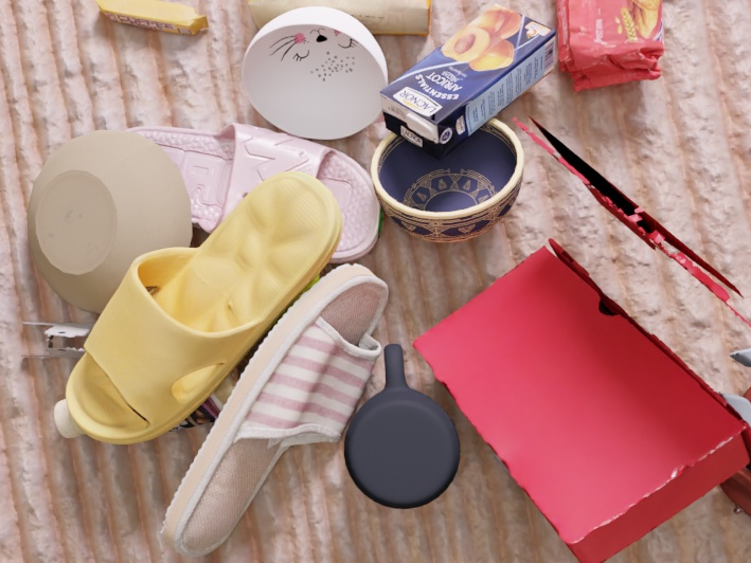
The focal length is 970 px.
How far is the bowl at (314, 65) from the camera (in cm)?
76.4
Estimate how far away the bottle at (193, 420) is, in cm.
78.0
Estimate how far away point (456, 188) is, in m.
0.719
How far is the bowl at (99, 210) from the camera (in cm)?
77.4
